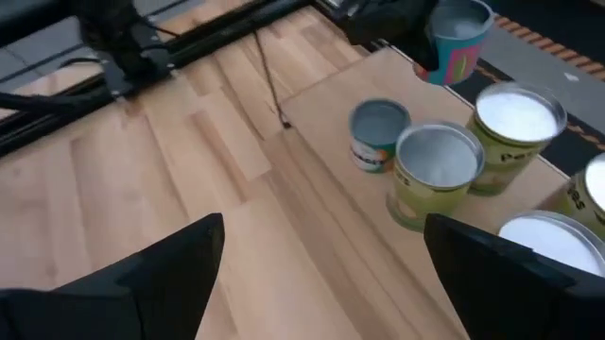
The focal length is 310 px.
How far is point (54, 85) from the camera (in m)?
0.623
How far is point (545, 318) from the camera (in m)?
0.062
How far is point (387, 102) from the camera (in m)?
0.340
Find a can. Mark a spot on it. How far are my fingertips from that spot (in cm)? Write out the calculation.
Where the fingertips would meet: pixel (330, 225), depth ≈ 10.9 cm
Can: pixel (440, 157), depth ≈ 25.3 cm
Ahead = object depth - fingertip depth = 25.3 - 10.9 = 14.4 cm
Right of the fingertips ≈ 10.4 cm
Down from the fingertips ≈ -3.2 cm
Straight-line distance = √(ahead² + right² + down²) = √(14.4² + 10.4² + (-3.2)²) = 18.0 cm
